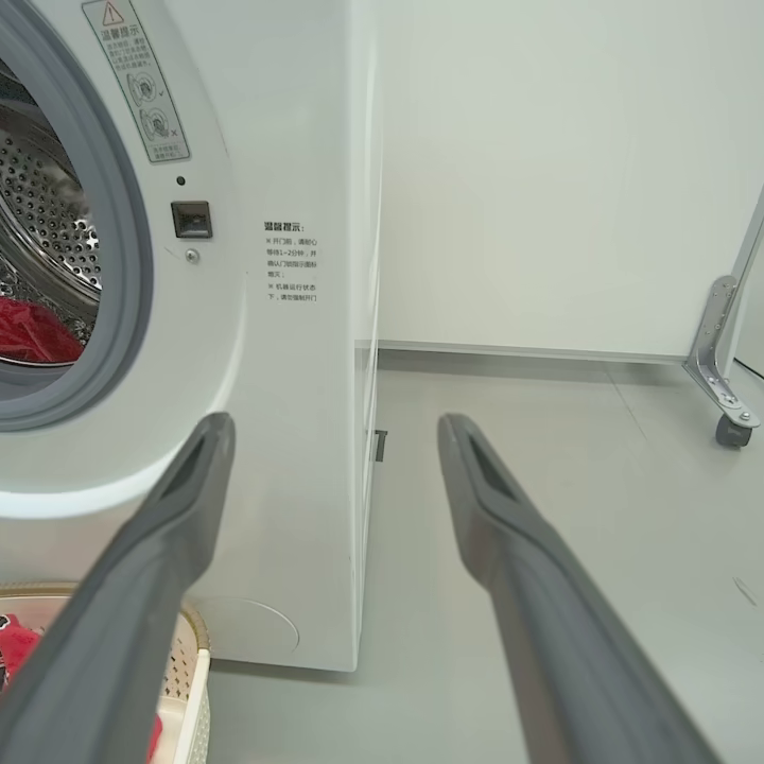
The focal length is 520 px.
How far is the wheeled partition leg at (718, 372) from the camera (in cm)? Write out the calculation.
Real size ≈ 23.7 cm
Edge pixels: (708, 300), (729, 446)
Apparent size = √((729 − 708)² + (446 − 300)²) = 148 px
Distance from the camera = focal length × real size ÷ apparent size = 520 × 23.7 ÷ 148 = 83.3 cm
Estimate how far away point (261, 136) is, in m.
0.244
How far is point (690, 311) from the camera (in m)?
0.843
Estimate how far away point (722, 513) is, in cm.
67.4
